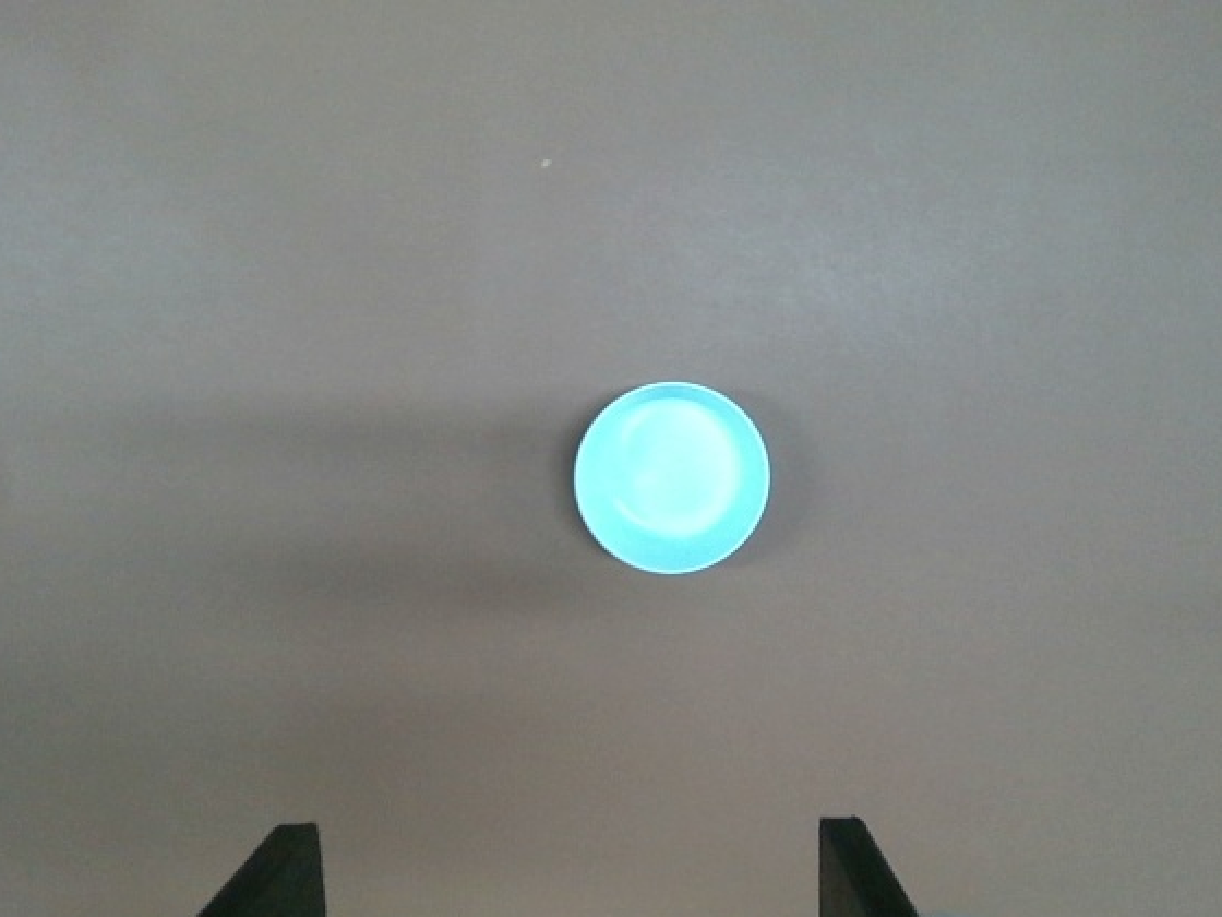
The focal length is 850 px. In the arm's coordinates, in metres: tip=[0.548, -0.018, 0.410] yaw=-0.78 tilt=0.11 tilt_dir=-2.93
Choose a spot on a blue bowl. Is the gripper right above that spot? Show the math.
Blue bowl: at (673, 474)
Going straight down, the gripper lands at: (641, 490)
Error right in the image ≈ 0.021 m
Error up in the image ≈ 0.010 m
Image right, in the arm's axes = (cos(yaw), sin(yaw)) = (cos(-0.78), sin(-0.78)) = (0.711, -0.703)
Image up, in the arm's axes = (-sin(yaw), cos(yaw)) = (0.703, 0.711)
Move = error right × image right + error up × image up = 0.021 × (0.711, -0.703) + 0.010 × (0.703, 0.711) = (0.022, -0.008) m
Goal = tip + move = (0.548, -0.018) + (0.022, -0.008) = (0.570, -0.026) m
Length of the move = √(0.022² + (-0.008)²) = 0.023 m
Lined up (within 0.02 m)? 0.023 ≥ 0.02, so no
